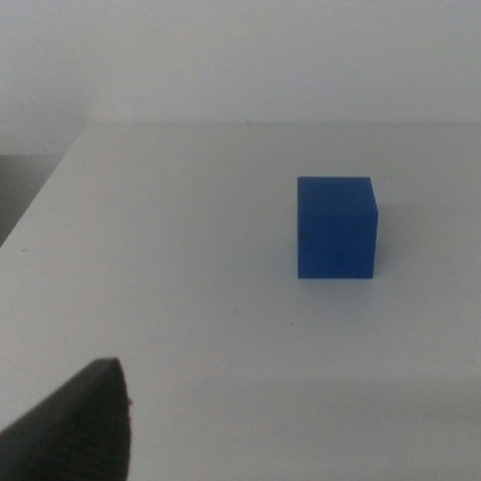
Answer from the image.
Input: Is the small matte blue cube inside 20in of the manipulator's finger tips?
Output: yes
